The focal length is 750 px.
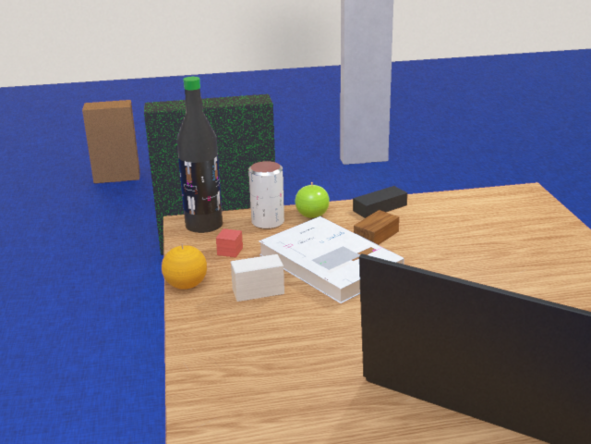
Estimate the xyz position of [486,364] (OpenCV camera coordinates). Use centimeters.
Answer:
(23.8, 17.8, 93.5)

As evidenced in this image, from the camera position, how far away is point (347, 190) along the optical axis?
12.547 ft

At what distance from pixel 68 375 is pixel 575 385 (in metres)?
2.01

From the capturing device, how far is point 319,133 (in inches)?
180.16

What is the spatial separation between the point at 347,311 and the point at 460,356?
304 mm

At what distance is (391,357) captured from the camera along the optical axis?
1.01m

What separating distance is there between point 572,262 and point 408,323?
525mm

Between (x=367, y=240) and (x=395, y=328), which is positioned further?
(x=367, y=240)

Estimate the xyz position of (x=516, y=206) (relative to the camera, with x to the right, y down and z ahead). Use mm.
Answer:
(460, -32, 1560)

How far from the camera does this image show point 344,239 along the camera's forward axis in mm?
1388

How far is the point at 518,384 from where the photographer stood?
924 mm

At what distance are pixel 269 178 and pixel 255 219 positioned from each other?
0.10m

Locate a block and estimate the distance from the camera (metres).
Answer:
(258, 277), 1.248 metres

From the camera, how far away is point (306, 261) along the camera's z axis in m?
1.32

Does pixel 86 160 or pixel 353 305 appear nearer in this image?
pixel 353 305

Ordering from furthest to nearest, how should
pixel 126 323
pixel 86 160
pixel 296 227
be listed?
pixel 86 160 → pixel 126 323 → pixel 296 227

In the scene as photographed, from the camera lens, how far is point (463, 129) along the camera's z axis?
15.064ft

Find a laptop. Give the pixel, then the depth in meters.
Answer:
(477,350), 0.930 meters

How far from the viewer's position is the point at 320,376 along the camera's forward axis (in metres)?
1.08
